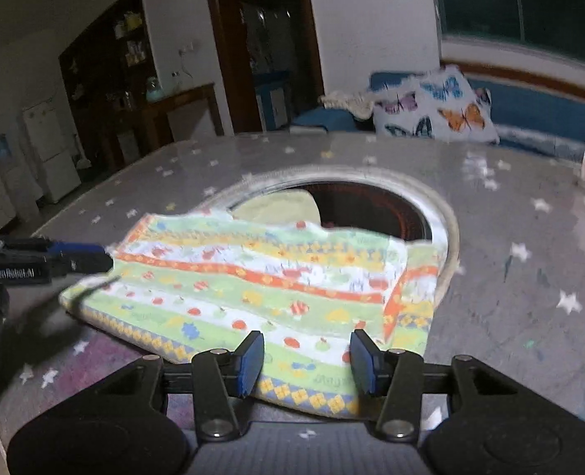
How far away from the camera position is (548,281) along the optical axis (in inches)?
7.28

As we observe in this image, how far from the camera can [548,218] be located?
10.05 inches

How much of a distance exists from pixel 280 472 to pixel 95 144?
15.938 feet

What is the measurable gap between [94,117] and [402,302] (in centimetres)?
479.6

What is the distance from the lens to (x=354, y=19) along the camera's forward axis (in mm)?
1599

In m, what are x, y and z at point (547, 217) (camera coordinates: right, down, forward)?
(0.284, -0.030, 0.257)

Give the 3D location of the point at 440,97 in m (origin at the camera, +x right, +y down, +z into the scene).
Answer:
(0.721, -0.716, 1.297)

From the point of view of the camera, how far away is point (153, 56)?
2.416 metres

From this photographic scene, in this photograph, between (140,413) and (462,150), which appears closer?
(140,413)

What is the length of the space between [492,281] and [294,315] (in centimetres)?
15.5

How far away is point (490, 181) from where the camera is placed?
0.339m

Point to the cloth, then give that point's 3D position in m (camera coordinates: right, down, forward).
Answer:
(266,283), at (-0.019, 0.033, 0.222)

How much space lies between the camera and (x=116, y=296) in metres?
0.229

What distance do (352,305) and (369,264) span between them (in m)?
0.044

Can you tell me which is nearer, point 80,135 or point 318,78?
point 318,78

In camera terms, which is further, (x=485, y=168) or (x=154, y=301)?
(x=485, y=168)

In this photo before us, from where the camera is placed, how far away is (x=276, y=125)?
3.352 metres

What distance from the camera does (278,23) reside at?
343.7 centimetres
